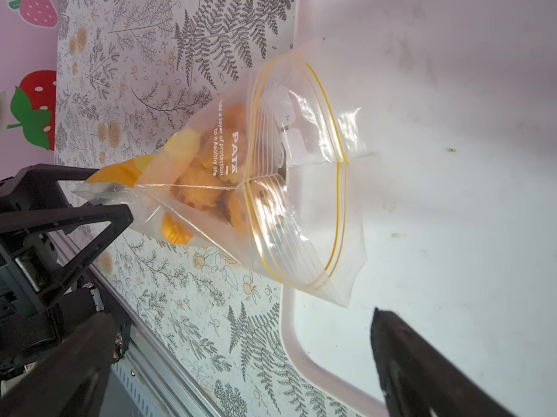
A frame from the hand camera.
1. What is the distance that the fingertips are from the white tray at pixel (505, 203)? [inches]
6.4 in
